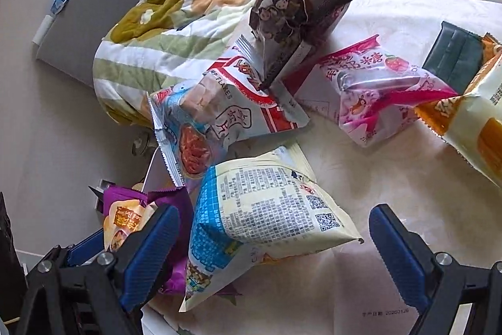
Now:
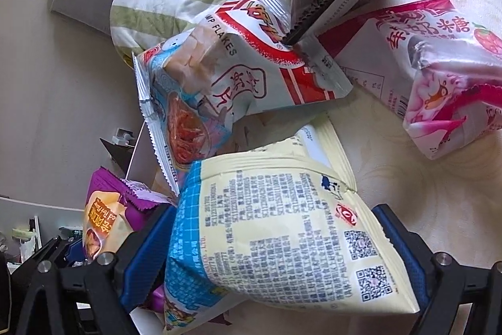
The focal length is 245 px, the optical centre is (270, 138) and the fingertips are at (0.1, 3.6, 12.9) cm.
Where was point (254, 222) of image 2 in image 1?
[252, 193]
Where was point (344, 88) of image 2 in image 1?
[304, 120]
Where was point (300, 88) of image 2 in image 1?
[274, 121]
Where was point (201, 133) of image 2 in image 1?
[207, 151]
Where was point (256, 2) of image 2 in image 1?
[244, 60]
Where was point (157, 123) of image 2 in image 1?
[169, 147]
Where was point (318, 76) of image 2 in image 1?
[286, 112]
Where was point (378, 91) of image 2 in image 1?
[325, 111]
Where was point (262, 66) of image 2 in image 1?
[249, 107]
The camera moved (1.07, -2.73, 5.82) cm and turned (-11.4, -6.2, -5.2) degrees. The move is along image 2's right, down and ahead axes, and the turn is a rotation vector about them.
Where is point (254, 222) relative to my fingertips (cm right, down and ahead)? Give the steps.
In image 1: (252, 193)
Lens distortion: small
Without the rotation = (252, 193) rotated by (11.4, 6.2, 5.2) degrees = (276, 143)
Parallax in y = 143 − 222 = -79 px
Pixels from centre = 143 − 138 = 5 px
Depth = (focal length × move down − pixels from centre × move ahead) / parallax = (245 × (-2.73) − 5 × 5.82) / (-79) = (-668.85 − 29.1) / (-79) = -697.95 / (-79) = 8.8 cm
Right of the camera = (x − centre x) × depth / focal length = (254 − 270) × 8.8 / 245 = -0.6 cm
Down from the camera = (y − centre y) × depth / focal length = (222 − 138) × 8.8 / 245 = 3.0 cm
From the fingertips = (right, down, depth) − fingertips = (-0.6, 3.0, 8.8) − (0.1, 3.6, 12.9) = (-0.7, -0.6, -4.1) cm
Between the fingers? maybe
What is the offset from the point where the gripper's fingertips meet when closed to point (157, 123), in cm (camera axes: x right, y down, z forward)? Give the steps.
In image 1: (169, 147)
Lens distortion: small
Without the rotation = (169, 147) rotated by (11.4, 6.2, 5.2) degrees = (199, 91)
Parallax in x = 199 − 157 = 42 px
Pixels from centre = 199 − 270 = -71 px
Depth = (focal length × move right − pixels from centre × move ahead) / parallax = (245 × 1.07 − (-71) × 5.82) / 42 = (262.15 − (-413.22)) / 42 = 675.37 / 42 = 16.1 cm
Right of the camera ≈ -8.1 cm
Down from the camera ≈ -1.1 cm
From the fingertips = (right, down, depth) − fingertips = (-8.1, -1.1, 16.1) − (0.1, 3.6, 12.9) = (-8.2, -4.7, 3.2) cm
Between the fingers? no
